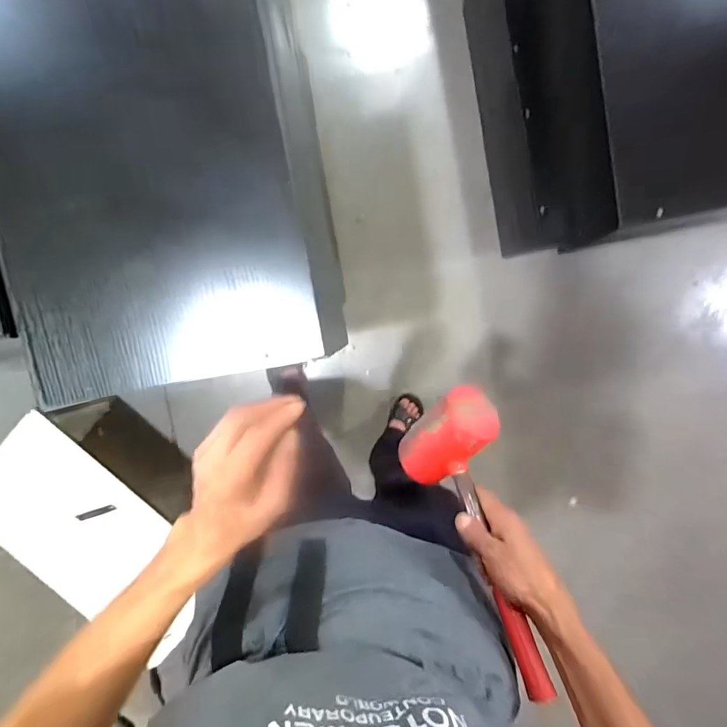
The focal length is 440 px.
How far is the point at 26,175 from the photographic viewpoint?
446 millimetres

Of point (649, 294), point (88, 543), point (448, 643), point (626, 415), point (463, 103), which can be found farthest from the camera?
point (626, 415)

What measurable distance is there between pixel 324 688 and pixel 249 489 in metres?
0.152

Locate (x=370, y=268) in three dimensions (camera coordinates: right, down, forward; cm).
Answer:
(2.1, -27.3, 125.0)

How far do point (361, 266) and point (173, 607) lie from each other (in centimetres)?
102.1

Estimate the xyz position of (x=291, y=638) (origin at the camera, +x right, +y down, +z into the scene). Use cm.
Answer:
(-6.8, 26.0, 41.2)

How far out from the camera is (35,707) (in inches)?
12.09

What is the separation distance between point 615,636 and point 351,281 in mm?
1940

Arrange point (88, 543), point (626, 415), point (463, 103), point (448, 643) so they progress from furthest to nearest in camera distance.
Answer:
1. point (626, 415)
2. point (463, 103)
3. point (88, 543)
4. point (448, 643)

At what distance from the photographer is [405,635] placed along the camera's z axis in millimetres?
422

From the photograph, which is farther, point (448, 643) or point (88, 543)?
point (88, 543)

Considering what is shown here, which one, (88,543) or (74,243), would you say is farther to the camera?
(88,543)

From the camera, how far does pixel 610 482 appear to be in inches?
73.92

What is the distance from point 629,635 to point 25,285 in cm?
242.2

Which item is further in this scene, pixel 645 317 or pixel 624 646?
pixel 624 646

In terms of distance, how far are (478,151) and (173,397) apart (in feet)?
3.917

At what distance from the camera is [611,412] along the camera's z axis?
1749 millimetres

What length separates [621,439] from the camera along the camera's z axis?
1.784 meters

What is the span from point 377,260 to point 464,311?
12.60 inches

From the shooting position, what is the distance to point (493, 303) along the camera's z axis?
1409mm

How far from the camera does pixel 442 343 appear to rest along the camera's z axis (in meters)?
1.341

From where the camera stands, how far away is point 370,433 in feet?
4.373

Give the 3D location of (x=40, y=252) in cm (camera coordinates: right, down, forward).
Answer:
(-33.7, -11.5, 45.4)
